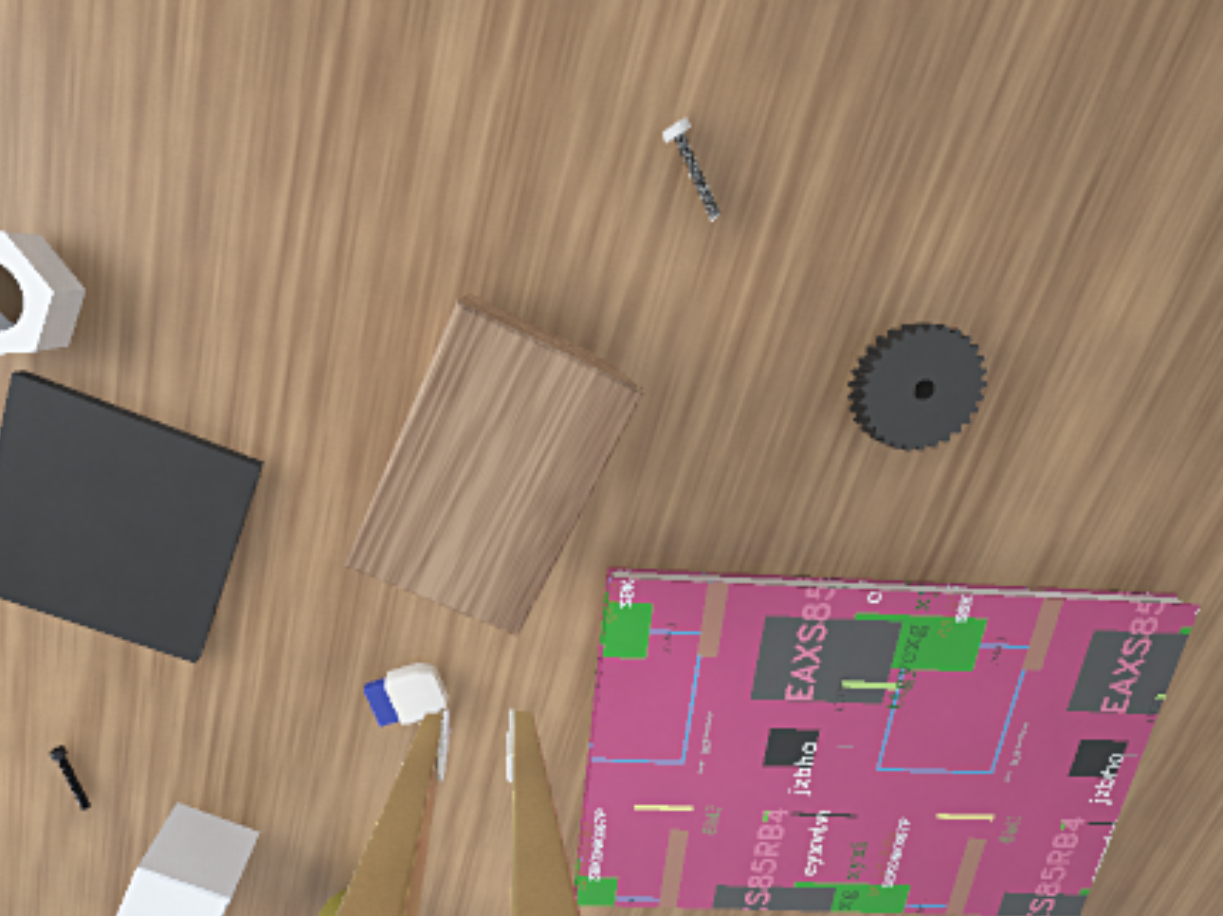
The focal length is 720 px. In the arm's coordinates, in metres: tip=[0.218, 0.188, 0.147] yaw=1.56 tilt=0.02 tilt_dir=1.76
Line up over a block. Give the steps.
Block: pixel (493, 465)
Going straight down, the gripper lands at: (489, 545)
Offset right in the image ≈ 0.004 m
Offset up in the image ≈ 0.054 m
Image right, in the arm's axes = (cos(yaw), sin(yaw)) = (cos(1.56), sin(1.56)) = (0.011, 1.000)
Image up, in the arm's axes = (-sin(yaw), cos(yaw)) = (-1.000, 0.011)
Move = offset right × image right + offset up × image up = 0.004 × (0.011, 1.000) + 0.054 × (-1.000, 0.011) = (-0.054, 0.005) m
Target = tip + move = (0.218, 0.188) + (-0.054, 0.005) = (0.164, 0.193) m
Distance to move = √((-0.054)² + 0.005²) = 0.054 m
Lined up already (within 0.02 m)? 0.054 ≥ 0.02, so no
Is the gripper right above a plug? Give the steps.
Plug: pixel (405, 695)
Going straight down, the gripper lands at: (489, 545)
Offset right in the image ≈ -0.035 m
Offset up in the image ≈ -0.063 m
Image right, in the arm's axes = (cos(yaw), sin(yaw)) = (cos(1.56), sin(1.56)) = (0.011, 1.000)
Image up, in the arm's axes = (-sin(yaw), cos(yaw)) = (-1.000, 0.011)
Move = offset right × image right + offset up × image up = -0.035 × (0.011, 1.000) + (-0.063) × (-1.000, 0.011) = (0.063, -0.036) m
Target = tip + move = (0.218, 0.188) + (0.063, -0.036) = (0.281, 0.152) m
Distance to move = √(0.063² + (-0.036)²) = 0.073 m
Lined up (within 0.02 m)? 0.073 ≥ 0.02, so no
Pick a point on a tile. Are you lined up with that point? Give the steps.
Tile: pixel (109, 519)
Going straight down, the gripper lands at: (489, 545)
Offset right in the image ≈ -0.147 m
Offset up in the image ≈ 0.015 m
Image right, in the arm's axes = (cos(yaw), sin(yaw)) = (cos(1.56), sin(1.56)) = (0.011, 1.000)
Image up, in the arm's axes = (-sin(yaw), cos(yaw)) = (-1.000, 0.011)
Move = offset right × image right + offset up × image up = -0.147 × (0.011, 1.000) + 0.015 × (-1.000, 0.011) = (-0.017, -0.147) m
Target = tip + move = (0.218, 0.188) + (-0.017, -0.147) = (0.201, 0.041) m
Distance to move = √((-0.017)² + (-0.147)²) = 0.148 m
Lined up (within 0.02 m)? 0.148 ≥ 0.02, so no
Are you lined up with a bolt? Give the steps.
Bolt: pixel (692, 163)
Going straight down, the gripper lands at: (489, 545)
Offset right in the image ≈ 0.072 m
Offset up in the image ≈ 0.142 m
Image right, in the arm's axes = (cos(yaw), sin(yaw)) = (cos(1.56), sin(1.56)) = (0.011, 1.000)
Image up, in the arm's axes = (-sin(yaw), cos(yaw)) = (-1.000, 0.011)
Move = offset right × image right + offset up × image up = 0.072 × (0.011, 1.000) + 0.142 × (-1.000, 0.011) = (-0.141, 0.074) m
Target = tip + move = (0.218, 0.188) + (-0.141, 0.074) = (0.077, 0.262) m
Distance to move = √((-0.141)² + 0.074²) = 0.159 m
Lined up (within 0.02 m)? 0.159 ≥ 0.02, so no
